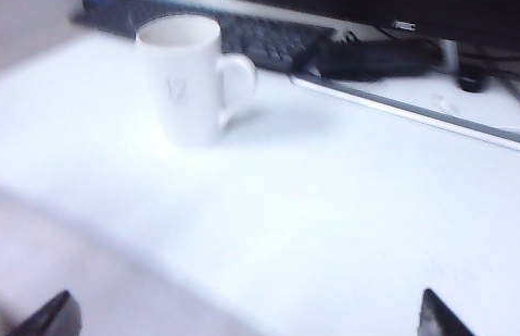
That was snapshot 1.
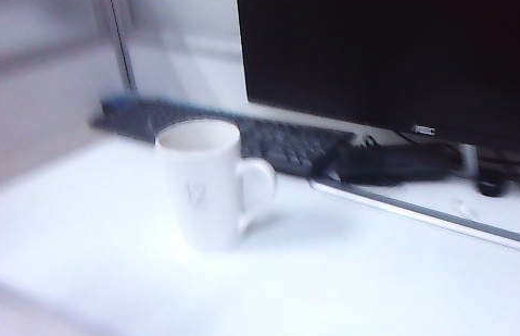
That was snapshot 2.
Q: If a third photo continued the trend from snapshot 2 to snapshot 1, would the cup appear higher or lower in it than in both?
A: higher
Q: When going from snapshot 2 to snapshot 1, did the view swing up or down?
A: down
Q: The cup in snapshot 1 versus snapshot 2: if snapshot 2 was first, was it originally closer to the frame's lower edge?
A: yes
